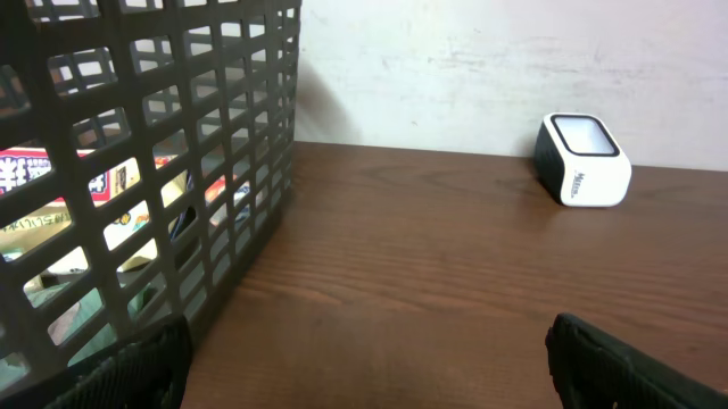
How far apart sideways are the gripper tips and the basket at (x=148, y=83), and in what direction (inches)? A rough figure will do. 4 in left or so.
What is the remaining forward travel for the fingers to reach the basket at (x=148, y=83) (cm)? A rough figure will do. Roughly 10 cm ahead of the tips.
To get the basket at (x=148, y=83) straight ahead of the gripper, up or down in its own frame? Move up.
